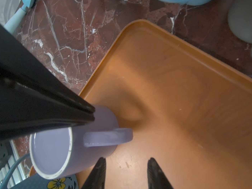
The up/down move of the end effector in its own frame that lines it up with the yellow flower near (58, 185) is 12cm down.
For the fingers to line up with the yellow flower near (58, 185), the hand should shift 10cm left.
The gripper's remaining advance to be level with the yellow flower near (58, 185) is 5cm.
